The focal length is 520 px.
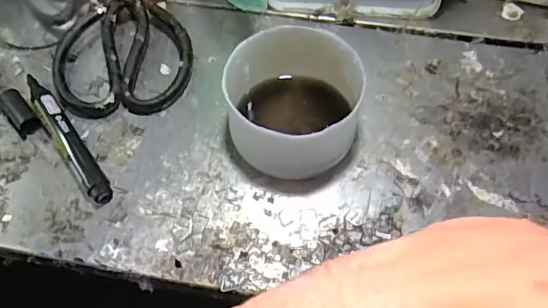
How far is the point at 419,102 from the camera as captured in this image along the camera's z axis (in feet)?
1.32

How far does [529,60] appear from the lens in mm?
422

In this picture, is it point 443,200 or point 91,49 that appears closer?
point 443,200

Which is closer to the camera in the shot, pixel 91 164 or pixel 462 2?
pixel 91 164

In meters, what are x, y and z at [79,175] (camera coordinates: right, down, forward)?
(-0.138, 0.015, 0.371)

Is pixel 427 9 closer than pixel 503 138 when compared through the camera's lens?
No

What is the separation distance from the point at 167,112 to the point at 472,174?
228 mm

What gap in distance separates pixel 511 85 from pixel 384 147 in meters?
0.12

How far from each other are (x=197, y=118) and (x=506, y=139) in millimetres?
230

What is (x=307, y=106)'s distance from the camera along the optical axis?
392 mm

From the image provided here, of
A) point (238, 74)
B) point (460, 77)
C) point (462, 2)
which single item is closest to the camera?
point (238, 74)

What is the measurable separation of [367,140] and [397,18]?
129 mm

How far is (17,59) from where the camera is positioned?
0.43 metres

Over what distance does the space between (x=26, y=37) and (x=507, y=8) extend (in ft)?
1.34

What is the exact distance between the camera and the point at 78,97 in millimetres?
406

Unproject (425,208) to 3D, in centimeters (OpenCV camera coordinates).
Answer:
(10.4, 3.8, 35.8)

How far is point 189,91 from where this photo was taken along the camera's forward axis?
0.41 m

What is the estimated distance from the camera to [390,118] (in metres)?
0.40

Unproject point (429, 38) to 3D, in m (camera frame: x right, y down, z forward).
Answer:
(0.129, -0.096, 0.435)

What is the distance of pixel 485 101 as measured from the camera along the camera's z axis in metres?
0.40

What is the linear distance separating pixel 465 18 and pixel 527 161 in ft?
0.47

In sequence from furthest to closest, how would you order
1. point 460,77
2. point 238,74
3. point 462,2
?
1. point 462,2
2. point 460,77
3. point 238,74

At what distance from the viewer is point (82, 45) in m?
0.43
